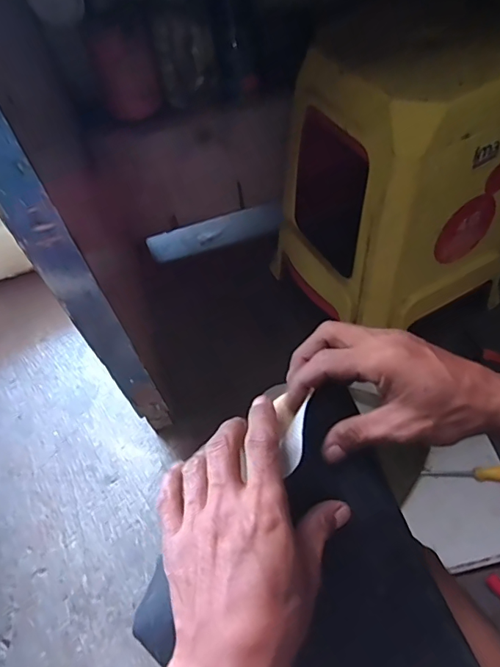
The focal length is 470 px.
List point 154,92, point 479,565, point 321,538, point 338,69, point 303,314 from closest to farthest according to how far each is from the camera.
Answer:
point 321,538
point 338,69
point 479,565
point 154,92
point 303,314

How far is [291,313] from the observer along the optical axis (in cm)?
90.7

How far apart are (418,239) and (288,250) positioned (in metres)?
0.276

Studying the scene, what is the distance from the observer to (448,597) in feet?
1.310

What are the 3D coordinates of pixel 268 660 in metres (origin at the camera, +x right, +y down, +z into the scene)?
(0.010, 0.167, 0.234)

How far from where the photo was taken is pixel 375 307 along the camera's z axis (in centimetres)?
76.0

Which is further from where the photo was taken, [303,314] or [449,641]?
[303,314]

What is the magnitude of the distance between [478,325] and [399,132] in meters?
0.450

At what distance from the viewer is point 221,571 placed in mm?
254

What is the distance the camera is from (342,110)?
621 millimetres

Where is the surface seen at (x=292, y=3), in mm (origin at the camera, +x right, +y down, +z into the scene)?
(61, -468, 669)

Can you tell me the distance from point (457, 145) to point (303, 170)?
0.261 metres

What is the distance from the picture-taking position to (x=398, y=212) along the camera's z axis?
63.4 centimetres

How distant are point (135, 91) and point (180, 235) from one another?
387 mm

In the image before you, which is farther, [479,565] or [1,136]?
[479,565]

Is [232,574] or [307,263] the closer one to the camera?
[232,574]

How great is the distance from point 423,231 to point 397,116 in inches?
6.79

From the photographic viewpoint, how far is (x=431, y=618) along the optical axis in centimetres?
33.3

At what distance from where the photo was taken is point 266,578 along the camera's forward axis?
248mm

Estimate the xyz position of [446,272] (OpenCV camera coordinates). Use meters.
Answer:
(0.325, -0.101, 0.755)

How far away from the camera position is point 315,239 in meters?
0.821

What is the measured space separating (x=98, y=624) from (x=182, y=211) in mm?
790

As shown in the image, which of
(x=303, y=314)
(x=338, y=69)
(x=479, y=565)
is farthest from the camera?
(x=303, y=314)
